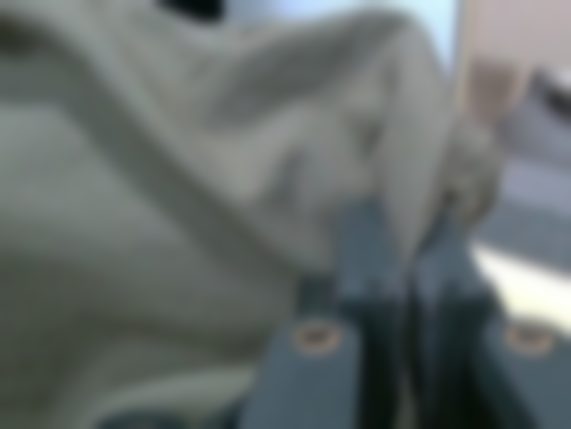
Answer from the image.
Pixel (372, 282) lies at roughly 81 mm from the camera.
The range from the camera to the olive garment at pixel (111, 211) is 125 mm.
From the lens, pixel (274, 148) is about 115 mm away.
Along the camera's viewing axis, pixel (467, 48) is 1391 mm out.
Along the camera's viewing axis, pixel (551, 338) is 67 mm out.
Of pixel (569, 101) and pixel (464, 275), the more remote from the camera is pixel (569, 101).
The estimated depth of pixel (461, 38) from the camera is 1374 mm.
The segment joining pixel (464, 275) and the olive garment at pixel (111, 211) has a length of 77 mm.
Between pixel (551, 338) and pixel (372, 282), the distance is 25 mm.
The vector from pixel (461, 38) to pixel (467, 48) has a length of 33 mm.
